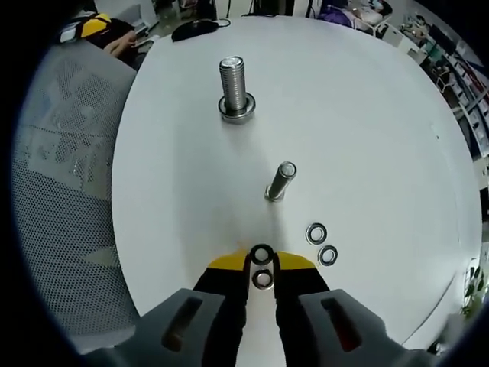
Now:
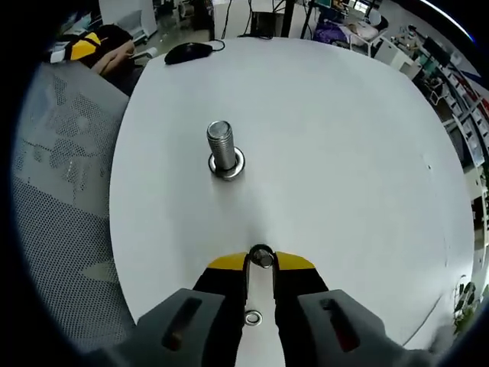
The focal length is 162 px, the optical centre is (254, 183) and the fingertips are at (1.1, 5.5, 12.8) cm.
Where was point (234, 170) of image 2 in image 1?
[244, 111]
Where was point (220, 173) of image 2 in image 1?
[230, 113]
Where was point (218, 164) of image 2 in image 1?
[228, 101]
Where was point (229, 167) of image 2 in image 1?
[239, 107]
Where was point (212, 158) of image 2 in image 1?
[222, 100]
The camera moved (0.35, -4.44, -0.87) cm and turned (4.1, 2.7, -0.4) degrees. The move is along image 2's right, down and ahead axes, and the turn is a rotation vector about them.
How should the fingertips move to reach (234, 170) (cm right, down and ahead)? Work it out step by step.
In image 1: (244, 111)
Lens distortion: too large to triangulate
Estimated depth ~ 15.2 cm
Right of the camera = (x - centre x) * depth / focal length = (234 - 254) * 15.2 / 162 = -1.9 cm
Down from the camera = (y - centre y) * depth / focal length = (170 - 183) * 15.2 / 162 = -1.2 cm
Offset = (right, down, depth) - fingertips = (-1.9, -1.2, 15.2) - (1.1, 5.5, 12.8) = (-3.0, -6.7, 2.4) cm
Between the fingers? no
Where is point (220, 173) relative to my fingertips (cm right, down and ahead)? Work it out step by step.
In image 1: (230, 113)
Lens distortion: too large to triangulate
Estimated depth ~ 15.1 cm
Right of the camera = (x - centre x) * depth / focal length = (220 - 254) * 15.1 / 162 = -3.2 cm
Down from the camera = (y - centre y) * depth / focal length = (173 - 183) * 15.1 / 162 = -0.9 cm
Offset = (right, down, depth) - fingertips = (-3.2, -0.9, 15.1) - (1.1, 5.5, 12.8) = (-4.3, -6.4, 2.3) cm
Between the fingers? no
